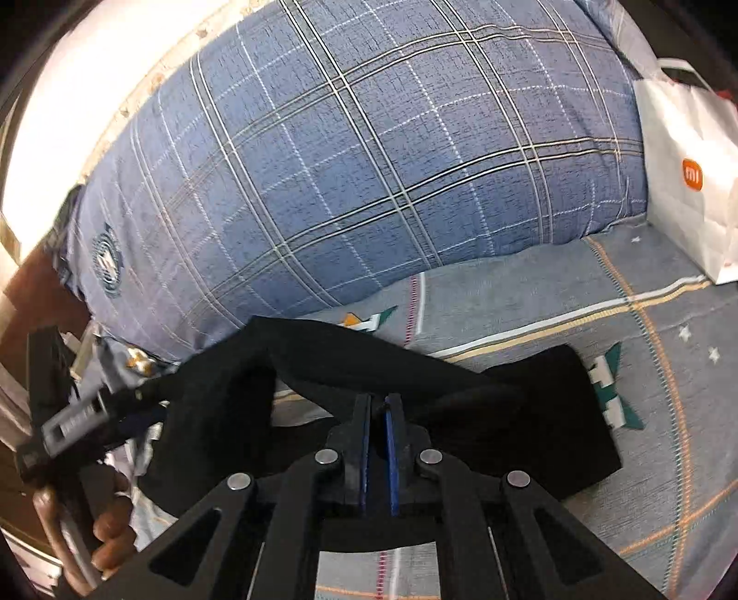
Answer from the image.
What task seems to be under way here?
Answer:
A gripper seems to be handling a piece of black cloth, perhaps to fold or straighten it.
Which is further off, the spot at (531, 416) or the surface at (448, 301)? Answer in a sentence.
Answer:
Measured from the camera, the farther of the spot at (531, 416) and the surface at (448, 301) is the surface at (448, 301).
Identify whichever of the big blue checked pillow at (369, 162) and the bed at (600, 333) lies farther from the camera. Answer in a sentence.
Answer:
Of the big blue checked pillow at (369, 162) and the bed at (600, 333), the one with the larger depth is the big blue checked pillow.
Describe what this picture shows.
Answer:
A gripper reaches over a black piece of fabric on a grey patterned cover, with a large blue checked cushion-like item behind it, a white bag at the right and a hand holding a device at the left.
Could you tell me how far apart the spot at (531, 416) and the big blue checked pillow at (369, 162) really are? Measure in centimetres. Answer in a sentence.
Answer:
The big blue checked pillow at (369, 162) lies at a distance from the spot at (531, 416) of about 28.2 cm.
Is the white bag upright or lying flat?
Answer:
Upright
